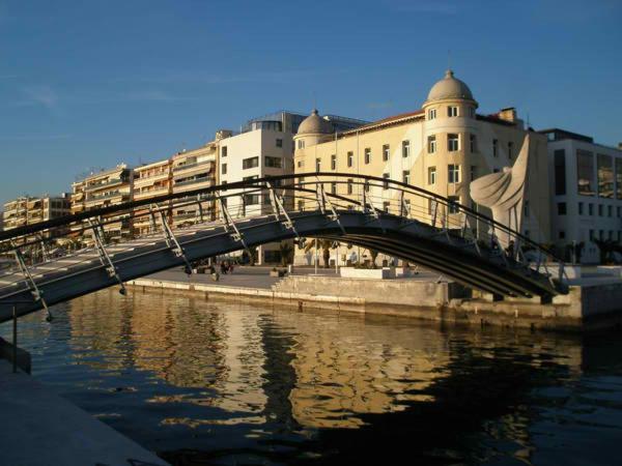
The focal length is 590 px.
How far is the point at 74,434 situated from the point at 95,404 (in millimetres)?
7481

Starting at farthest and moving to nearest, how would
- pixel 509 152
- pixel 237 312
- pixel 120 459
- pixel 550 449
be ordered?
pixel 509 152
pixel 237 312
pixel 550 449
pixel 120 459

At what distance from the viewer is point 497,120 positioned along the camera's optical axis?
67.4 m

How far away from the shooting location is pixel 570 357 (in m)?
22.4

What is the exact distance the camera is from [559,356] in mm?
22578

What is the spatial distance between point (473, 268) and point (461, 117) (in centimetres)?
3427

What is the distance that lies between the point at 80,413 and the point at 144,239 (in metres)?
9.81

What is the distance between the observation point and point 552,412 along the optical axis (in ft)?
49.4

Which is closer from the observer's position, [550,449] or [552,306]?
[550,449]

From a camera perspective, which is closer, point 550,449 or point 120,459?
point 120,459

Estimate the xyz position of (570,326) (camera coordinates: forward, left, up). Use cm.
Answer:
(2834, -1249, -451)

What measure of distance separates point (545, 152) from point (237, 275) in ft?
129

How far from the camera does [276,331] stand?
2877cm

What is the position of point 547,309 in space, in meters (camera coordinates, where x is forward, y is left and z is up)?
(29.28, -11.77, -3.78)

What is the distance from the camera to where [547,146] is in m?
73.9

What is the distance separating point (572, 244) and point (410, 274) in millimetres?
33583

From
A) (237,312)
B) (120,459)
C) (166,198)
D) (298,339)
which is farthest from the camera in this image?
(237,312)

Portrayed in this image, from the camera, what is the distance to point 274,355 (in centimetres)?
2244

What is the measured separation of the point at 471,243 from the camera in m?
25.7

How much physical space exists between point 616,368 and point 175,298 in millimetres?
36191

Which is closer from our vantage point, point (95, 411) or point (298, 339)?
point (95, 411)

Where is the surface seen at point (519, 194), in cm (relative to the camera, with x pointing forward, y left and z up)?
(3347, -1186, 221)

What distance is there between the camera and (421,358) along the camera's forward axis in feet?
72.3
